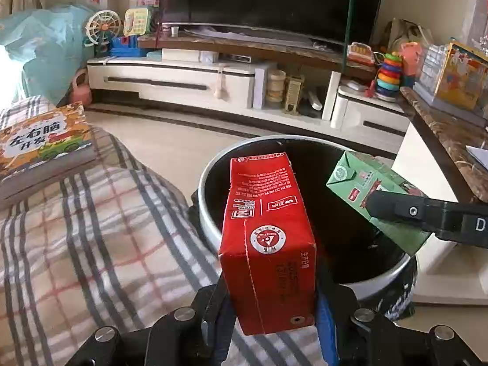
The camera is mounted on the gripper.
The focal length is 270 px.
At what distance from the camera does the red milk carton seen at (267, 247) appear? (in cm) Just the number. 8.7
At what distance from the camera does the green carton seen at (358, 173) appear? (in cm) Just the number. 18.3
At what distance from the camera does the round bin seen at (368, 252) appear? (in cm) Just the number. 28.3
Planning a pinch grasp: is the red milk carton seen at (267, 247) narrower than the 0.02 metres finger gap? no
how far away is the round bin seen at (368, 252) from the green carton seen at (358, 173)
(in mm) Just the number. 135
